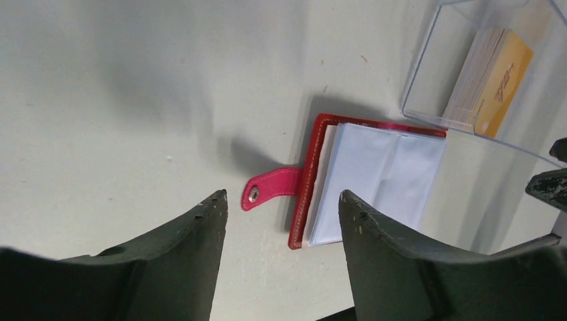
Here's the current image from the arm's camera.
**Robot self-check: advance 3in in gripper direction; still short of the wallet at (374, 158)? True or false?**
false

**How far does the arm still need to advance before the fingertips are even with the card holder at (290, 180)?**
Something like 1.6in.

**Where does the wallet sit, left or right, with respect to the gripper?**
Pretty sure it's right.

